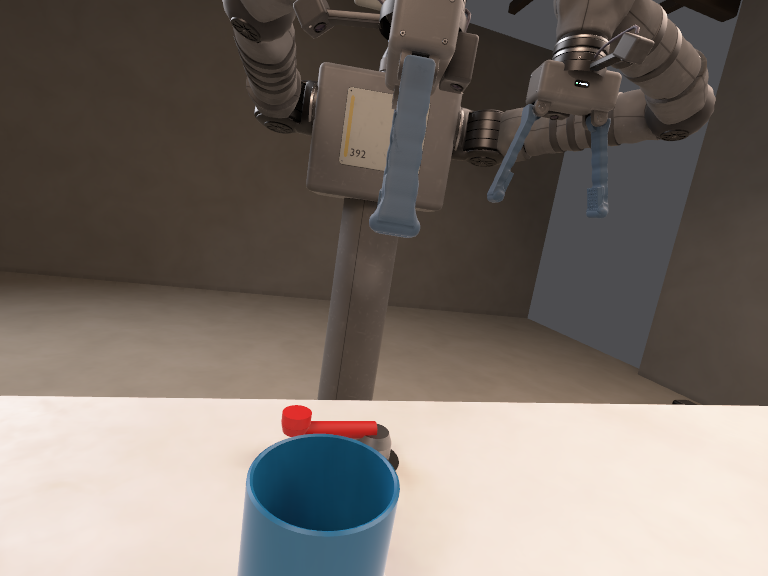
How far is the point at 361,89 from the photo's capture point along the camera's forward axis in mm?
838

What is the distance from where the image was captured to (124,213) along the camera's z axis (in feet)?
12.156

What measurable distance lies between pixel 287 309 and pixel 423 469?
11.569 feet

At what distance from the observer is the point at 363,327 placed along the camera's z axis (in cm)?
96.5

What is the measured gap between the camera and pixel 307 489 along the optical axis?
8.30 inches

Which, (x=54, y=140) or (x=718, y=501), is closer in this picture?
(x=718, y=501)

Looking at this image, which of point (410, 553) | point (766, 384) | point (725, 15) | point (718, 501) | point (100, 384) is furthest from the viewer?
point (725, 15)

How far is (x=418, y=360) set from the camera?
114.89 inches

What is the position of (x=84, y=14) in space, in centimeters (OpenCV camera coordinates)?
(-254.7, -232.5, 332.5)

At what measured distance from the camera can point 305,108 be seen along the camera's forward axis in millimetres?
867

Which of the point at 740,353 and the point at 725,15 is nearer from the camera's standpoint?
the point at 740,353

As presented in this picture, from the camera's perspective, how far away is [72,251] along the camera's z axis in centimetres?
365.5

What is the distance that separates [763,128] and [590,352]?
7.263 feet

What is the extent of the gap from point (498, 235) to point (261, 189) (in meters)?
2.819

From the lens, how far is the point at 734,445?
53.4 centimetres

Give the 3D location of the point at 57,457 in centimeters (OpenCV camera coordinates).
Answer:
(-26.3, 13.7, 31.5)

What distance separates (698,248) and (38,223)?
561.7cm

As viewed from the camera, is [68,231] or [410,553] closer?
[410,553]

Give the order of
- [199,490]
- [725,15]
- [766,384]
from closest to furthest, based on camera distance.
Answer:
[199,490], [766,384], [725,15]

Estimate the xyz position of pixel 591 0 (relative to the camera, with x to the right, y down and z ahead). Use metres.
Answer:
(0.239, -0.330, 0.449)

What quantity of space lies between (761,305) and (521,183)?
2692 mm

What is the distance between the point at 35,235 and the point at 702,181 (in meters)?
5.708

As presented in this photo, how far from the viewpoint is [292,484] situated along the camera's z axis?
0.676 ft
